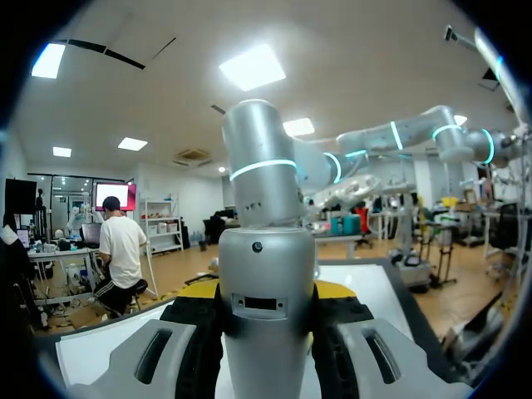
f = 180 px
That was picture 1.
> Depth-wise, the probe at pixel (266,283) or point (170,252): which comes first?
The probe at pixel (266,283) is nearer the lens.
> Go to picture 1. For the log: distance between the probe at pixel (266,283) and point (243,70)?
roughly 2.13 m
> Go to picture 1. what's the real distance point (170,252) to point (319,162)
Roughly 5.14 m in a straight line.
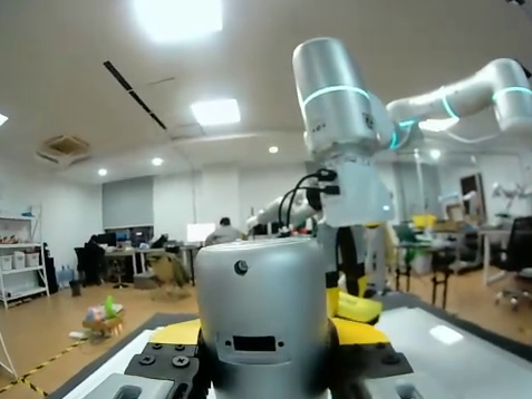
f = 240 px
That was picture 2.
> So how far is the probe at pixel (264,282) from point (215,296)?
0.02 m
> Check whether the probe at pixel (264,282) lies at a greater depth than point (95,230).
no
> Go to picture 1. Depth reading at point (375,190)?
Its depth is about 1.37 m.
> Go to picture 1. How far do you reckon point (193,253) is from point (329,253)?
3.35 m or so.
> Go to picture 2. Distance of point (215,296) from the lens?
0.07 m from the camera.
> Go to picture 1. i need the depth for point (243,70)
1.52 m or so.
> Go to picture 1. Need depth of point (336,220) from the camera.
1.60 m.
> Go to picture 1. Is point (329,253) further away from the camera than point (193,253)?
no
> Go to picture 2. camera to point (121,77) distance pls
It's about 1.89 m away.
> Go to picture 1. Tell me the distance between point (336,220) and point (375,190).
Roughly 0.48 m in a straight line.
